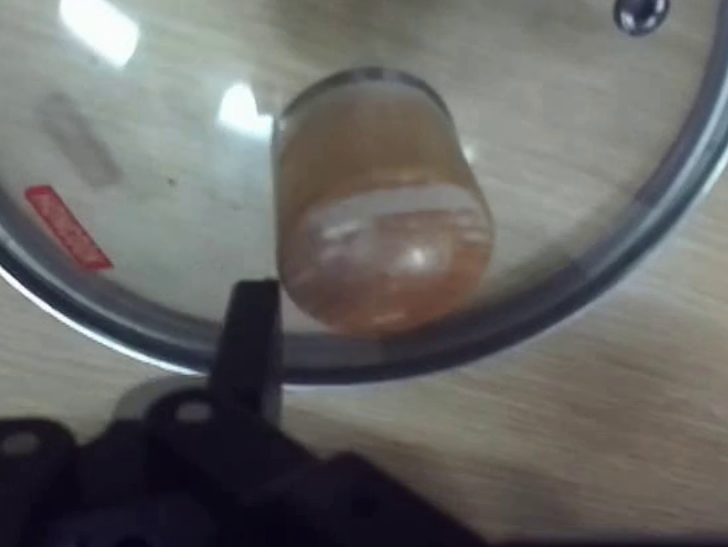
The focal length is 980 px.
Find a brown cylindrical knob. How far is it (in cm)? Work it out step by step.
Position in the image: (387, 236)
Opposite edges: (277, 205), (483, 197)
Size in pixels = √((483 - 277)² + (205 - 197)²) = 206 px
Actual size ≈ 3.9 cm
Distance from the camera = focal length × actual size / size in pixels = 980 × 3.9 / 206 = 18.6 cm
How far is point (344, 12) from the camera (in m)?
0.205
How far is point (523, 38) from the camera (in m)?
0.214
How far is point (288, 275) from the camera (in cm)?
18.1
